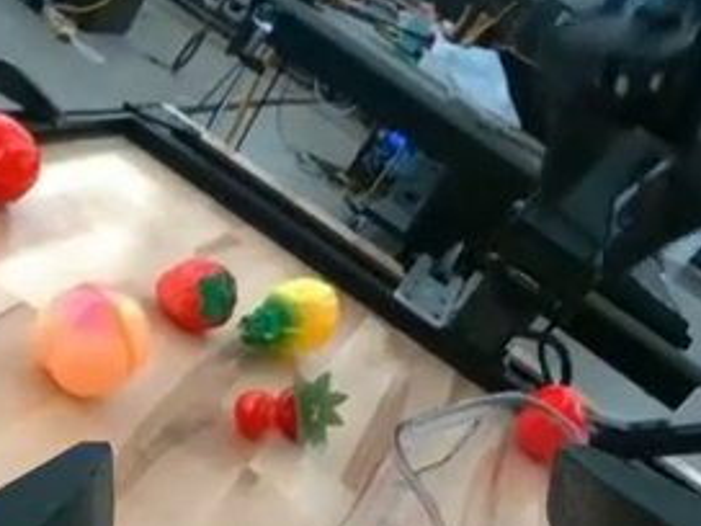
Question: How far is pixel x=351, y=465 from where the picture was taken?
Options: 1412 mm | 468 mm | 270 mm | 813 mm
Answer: 468 mm

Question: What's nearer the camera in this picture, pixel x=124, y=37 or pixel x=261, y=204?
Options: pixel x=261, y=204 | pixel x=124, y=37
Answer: pixel x=261, y=204

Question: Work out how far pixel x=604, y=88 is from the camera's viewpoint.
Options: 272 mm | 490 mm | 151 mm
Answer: 490 mm

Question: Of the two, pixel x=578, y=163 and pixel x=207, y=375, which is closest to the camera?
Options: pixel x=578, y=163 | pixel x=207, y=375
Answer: pixel x=207, y=375

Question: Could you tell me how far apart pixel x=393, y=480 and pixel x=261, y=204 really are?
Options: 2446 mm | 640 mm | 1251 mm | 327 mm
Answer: 327 mm

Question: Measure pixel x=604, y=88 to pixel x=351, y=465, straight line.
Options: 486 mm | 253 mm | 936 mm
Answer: 253 mm

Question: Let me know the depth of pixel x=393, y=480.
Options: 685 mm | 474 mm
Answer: 474 mm

